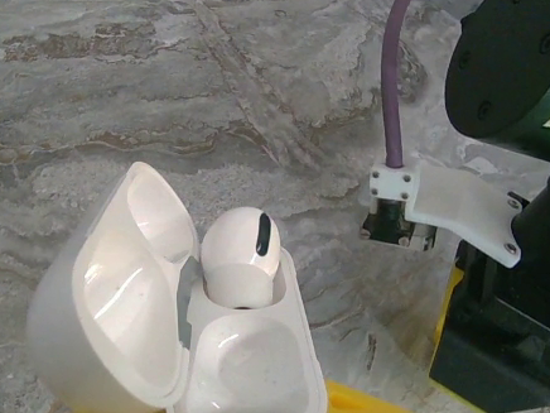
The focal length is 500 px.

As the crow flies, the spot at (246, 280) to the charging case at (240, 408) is 20 mm.
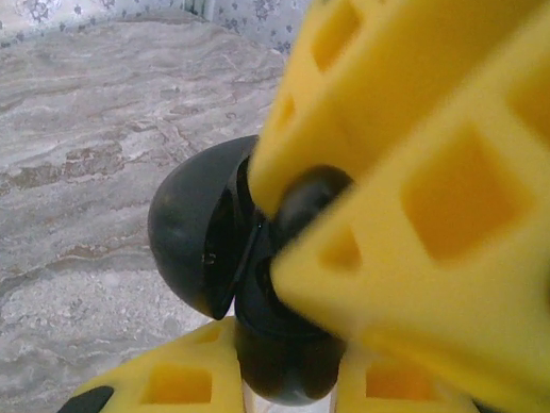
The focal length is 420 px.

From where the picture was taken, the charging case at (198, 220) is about 70 mm away.
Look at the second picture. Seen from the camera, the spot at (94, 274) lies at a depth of 290 mm.
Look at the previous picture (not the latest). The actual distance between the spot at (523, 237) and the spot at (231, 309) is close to 171 mm.
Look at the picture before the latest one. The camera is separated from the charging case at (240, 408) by 64 mm.
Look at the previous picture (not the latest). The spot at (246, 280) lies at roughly 78 mm from the camera.
